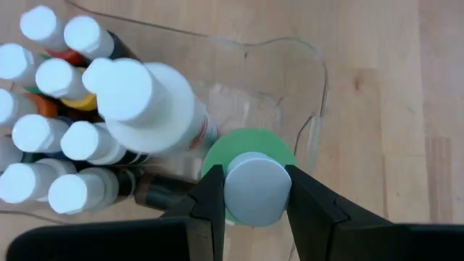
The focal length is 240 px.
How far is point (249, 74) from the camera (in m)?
0.265
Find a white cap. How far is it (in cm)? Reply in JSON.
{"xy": [42, 27], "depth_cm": 16.1}
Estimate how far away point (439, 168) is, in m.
0.248
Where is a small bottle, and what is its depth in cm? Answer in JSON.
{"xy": [26, 177], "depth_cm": 15.0}
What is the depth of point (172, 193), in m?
0.207
